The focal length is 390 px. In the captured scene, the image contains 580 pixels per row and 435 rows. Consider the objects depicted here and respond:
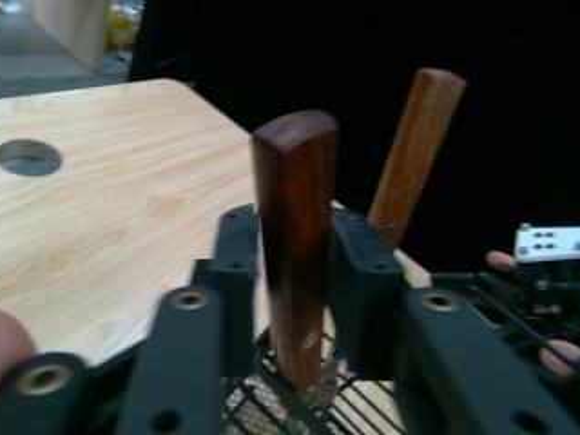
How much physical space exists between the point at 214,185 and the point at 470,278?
263 millimetres

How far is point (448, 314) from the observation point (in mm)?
69

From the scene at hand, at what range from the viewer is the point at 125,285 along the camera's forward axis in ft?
0.864

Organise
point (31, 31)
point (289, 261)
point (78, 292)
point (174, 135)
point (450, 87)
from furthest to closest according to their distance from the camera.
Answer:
point (31, 31) → point (174, 135) → point (78, 292) → point (450, 87) → point (289, 261)

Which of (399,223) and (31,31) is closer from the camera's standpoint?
(399,223)

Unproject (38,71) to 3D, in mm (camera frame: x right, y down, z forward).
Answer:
(-1028, -599, 1517)

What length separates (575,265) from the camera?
0.293 m

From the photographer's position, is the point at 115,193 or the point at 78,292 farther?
the point at 115,193

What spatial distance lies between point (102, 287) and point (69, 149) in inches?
5.93

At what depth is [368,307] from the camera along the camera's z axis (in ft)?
0.259

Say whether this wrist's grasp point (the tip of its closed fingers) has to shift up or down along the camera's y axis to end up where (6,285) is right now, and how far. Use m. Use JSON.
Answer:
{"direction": "down", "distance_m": 0.034}

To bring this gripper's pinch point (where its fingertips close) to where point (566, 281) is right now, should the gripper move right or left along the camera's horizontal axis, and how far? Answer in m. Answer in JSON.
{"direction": "right", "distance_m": 0.194}

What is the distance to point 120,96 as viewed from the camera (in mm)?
428

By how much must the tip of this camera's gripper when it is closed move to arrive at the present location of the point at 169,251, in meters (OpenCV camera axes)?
(-0.094, 0.019, 0.188)

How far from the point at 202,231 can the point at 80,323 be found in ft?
0.420

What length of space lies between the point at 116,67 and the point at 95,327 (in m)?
1.884

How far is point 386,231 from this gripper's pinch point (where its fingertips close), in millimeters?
59

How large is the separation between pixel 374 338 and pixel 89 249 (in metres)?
0.250

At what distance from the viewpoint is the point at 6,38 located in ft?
5.209

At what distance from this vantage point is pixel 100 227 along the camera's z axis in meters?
0.289

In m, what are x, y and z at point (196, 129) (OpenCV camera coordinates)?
(-0.109, -0.102, 0.449)

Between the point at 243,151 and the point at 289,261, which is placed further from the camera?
the point at 243,151

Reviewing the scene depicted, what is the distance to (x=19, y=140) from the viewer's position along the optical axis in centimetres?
31.5

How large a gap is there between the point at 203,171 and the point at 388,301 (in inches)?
13.42

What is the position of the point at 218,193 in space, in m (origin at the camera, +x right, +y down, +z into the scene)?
(-0.071, -0.024, 0.380)

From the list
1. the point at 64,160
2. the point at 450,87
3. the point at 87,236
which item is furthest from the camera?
the point at 64,160

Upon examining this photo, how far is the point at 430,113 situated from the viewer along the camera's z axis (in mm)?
143
